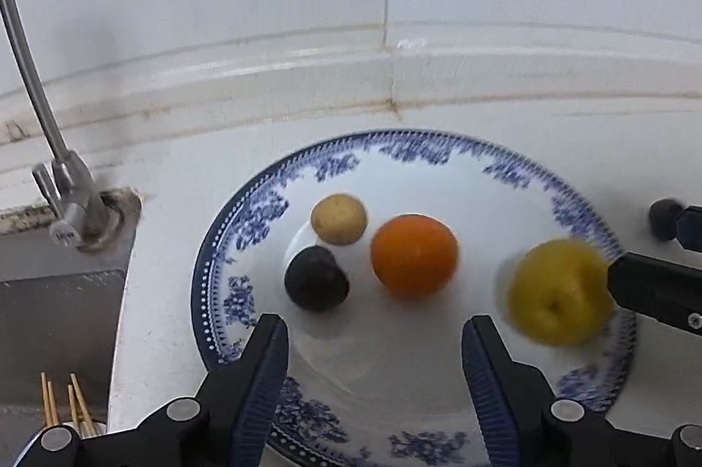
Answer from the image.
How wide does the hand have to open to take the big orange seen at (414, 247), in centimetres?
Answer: Just about 3.7 centimetres.
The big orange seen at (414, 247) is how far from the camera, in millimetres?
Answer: Depth: 191 millimetres.
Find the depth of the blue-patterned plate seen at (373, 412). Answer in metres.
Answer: The blue-patterned plate seen at (373, 412) sits about 0.168 metres away.
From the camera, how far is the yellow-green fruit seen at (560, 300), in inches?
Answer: It's roughly 6.6 inches from the lens.
